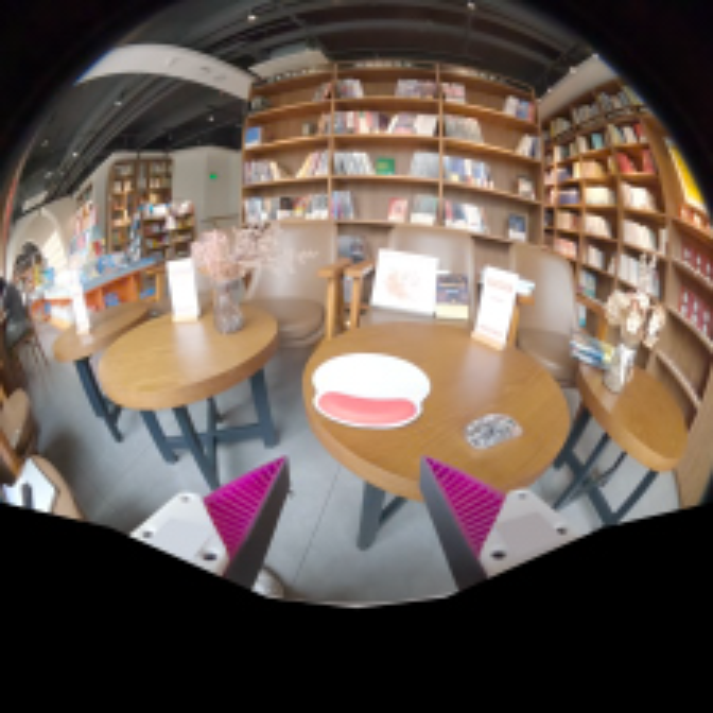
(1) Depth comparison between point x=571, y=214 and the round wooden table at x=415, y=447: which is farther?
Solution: point x=571, y=214
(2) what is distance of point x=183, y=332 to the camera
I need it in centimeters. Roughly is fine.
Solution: about 75 centimeters
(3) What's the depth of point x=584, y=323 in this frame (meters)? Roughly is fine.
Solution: about 2.57 meters
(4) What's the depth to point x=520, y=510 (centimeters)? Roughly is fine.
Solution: about 8 centimeters
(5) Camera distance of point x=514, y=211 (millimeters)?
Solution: about 1943 millimeters
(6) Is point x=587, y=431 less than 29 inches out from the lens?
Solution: nope
